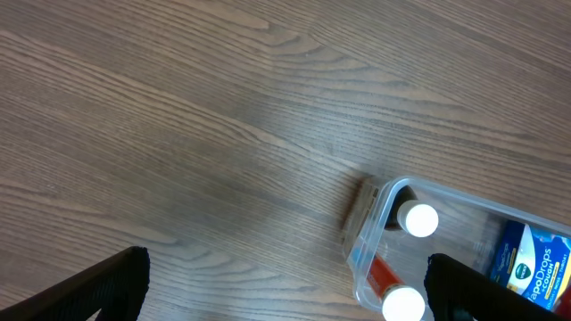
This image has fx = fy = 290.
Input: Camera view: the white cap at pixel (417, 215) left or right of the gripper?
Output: right
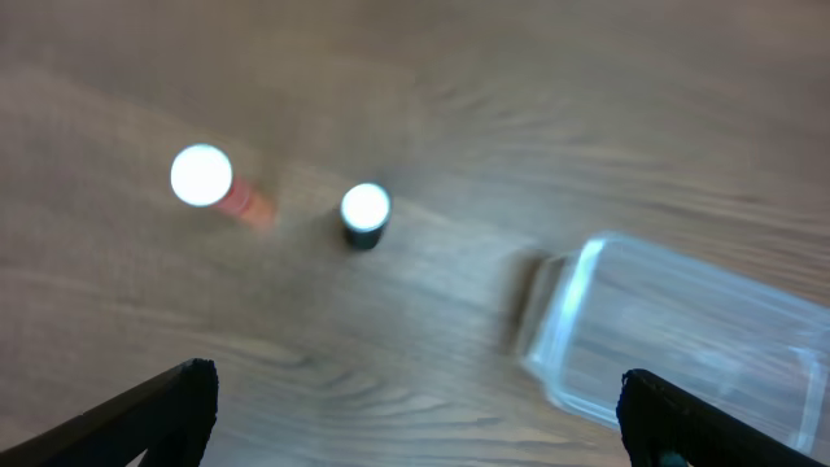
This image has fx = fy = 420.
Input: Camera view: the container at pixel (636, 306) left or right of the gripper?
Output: right
